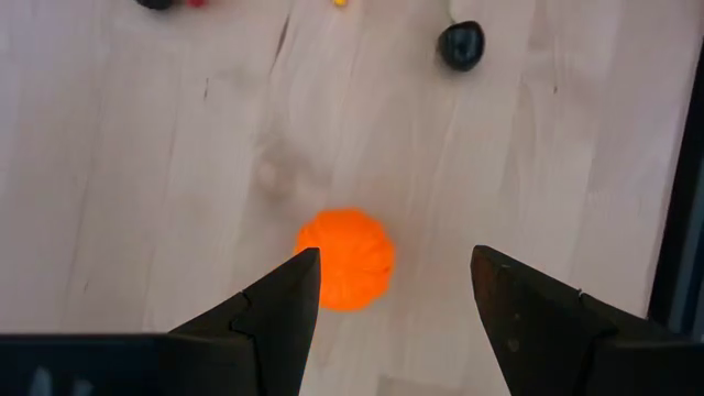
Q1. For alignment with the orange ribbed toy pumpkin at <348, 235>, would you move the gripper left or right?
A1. left

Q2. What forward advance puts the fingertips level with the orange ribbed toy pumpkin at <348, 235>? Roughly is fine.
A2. 0.06 metres

